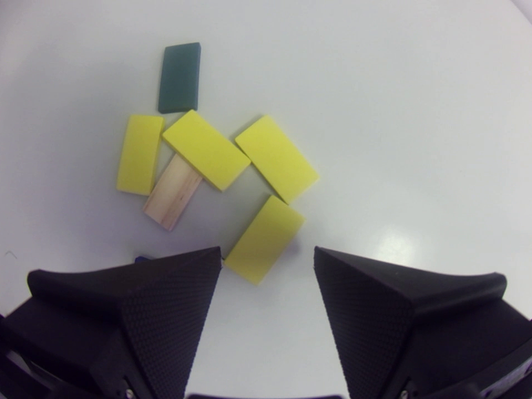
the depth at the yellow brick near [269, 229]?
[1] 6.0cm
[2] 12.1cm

[2] 12.1cm

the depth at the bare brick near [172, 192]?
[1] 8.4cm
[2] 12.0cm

[2] 12.0cm

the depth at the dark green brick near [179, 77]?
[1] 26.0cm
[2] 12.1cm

[2] 12.1cm

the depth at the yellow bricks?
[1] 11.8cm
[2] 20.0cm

[1] 11.8cm

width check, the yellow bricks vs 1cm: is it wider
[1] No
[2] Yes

[2] Yes

